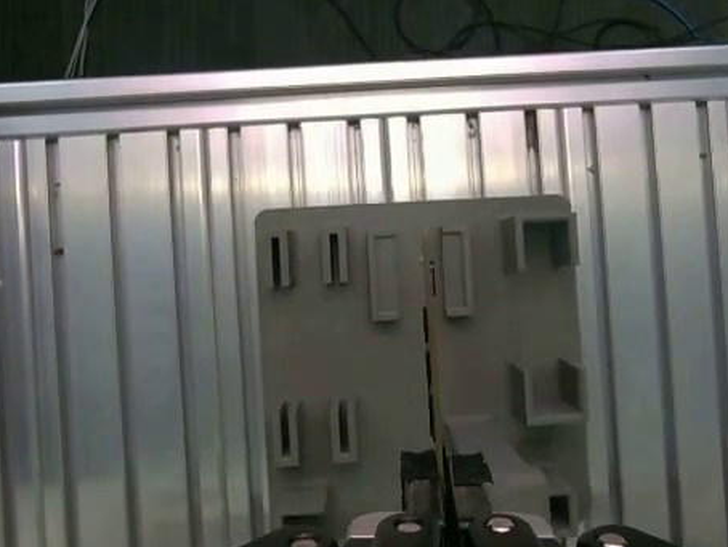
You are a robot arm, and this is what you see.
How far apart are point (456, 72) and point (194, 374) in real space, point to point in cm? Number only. 26
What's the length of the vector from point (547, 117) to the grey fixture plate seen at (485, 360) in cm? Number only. 17
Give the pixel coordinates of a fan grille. fan grille not found
